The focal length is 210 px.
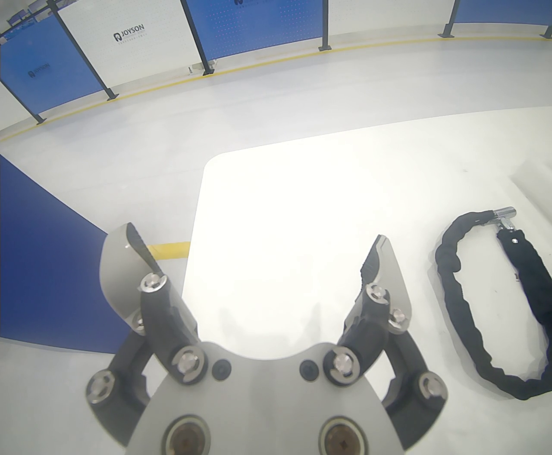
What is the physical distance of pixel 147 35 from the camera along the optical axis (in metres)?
2.280

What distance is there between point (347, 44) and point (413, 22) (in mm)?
803

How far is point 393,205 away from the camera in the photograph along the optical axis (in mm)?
347

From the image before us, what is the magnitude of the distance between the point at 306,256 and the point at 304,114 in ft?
5.788

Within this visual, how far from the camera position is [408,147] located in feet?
1.367

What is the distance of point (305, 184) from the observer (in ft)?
1.333

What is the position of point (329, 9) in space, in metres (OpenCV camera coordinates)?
(0.697, -2.484, 2.161)

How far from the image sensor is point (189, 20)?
86.81 inches

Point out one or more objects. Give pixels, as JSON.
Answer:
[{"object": "chain lock", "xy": [523, 258]}]

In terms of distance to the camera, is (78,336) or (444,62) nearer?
(78,336)

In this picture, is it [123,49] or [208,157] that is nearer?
[208,157]

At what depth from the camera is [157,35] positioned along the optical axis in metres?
2.292

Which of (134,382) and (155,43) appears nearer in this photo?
(134,382)

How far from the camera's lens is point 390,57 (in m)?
2.089

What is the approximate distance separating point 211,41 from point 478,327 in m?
3.418

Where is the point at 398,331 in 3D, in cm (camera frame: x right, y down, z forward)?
(5.2, 4.2, 7.9)

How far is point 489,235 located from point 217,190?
474 millimetres

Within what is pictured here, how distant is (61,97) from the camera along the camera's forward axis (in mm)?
2828
